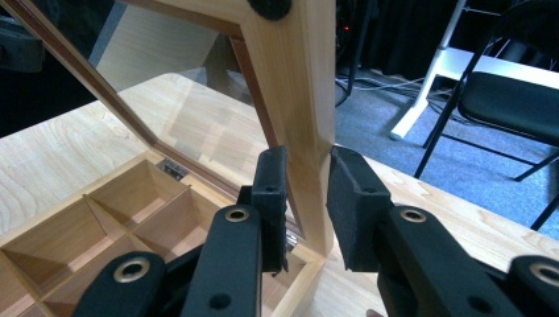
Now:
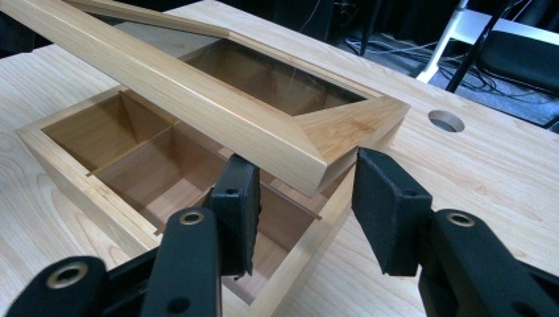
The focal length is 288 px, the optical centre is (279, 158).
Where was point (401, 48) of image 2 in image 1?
[390, 83]
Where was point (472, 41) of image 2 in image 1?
[457, 77]
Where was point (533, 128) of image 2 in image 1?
[498, 221]
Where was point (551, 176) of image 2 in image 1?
hidden
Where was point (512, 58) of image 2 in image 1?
[493, 103]
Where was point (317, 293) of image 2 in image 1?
out of view
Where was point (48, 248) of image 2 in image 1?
out of view
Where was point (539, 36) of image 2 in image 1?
[523, 72]
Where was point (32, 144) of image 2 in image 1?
out of view
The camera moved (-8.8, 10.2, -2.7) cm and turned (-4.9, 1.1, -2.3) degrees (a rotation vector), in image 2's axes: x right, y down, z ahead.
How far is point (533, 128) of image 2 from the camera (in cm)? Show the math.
Same point in image 1: (498, 221)
Lens distortion: small
Corrected for the turn = (498, 221) rotated by (4.9, -1.1, 2.3) degrees = (484, 203)
Shift in y = 203 - 128 = 75 px
Pixels from centre = 203 - 158 = 45 px
Depth = (focal length * move down - pixels from centre * move ahead) / shift = (288 * 10.2 - 45 * (-2.7)) / 75 = (2937.6 - (-121.5)) / 75 = 3059.1 / 75 = 40.8 cm
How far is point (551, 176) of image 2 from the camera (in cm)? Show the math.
Same point in image 1: hidden, so can't triangulate
Estimated depth ~ 33.9 cm
